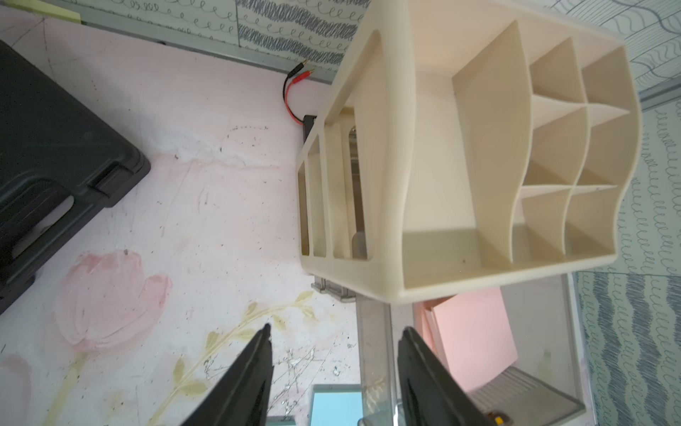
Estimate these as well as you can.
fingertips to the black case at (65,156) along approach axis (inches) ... 6.8
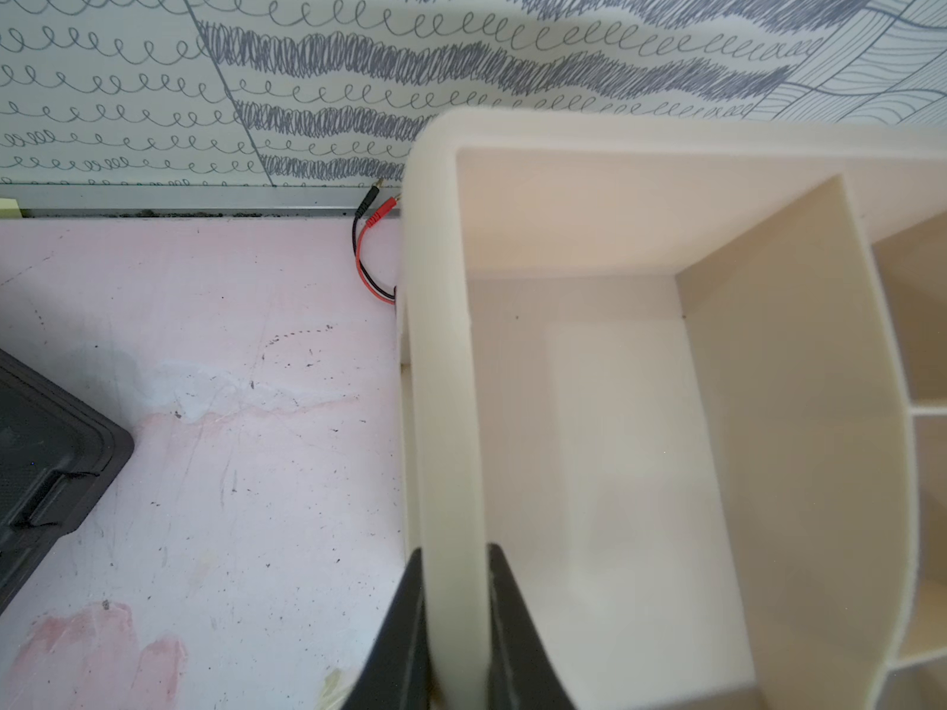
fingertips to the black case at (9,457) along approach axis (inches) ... 4.7
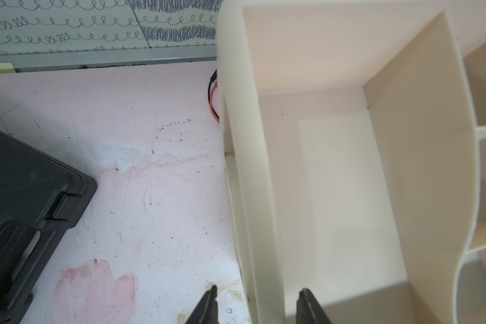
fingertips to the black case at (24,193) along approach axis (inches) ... 5.9
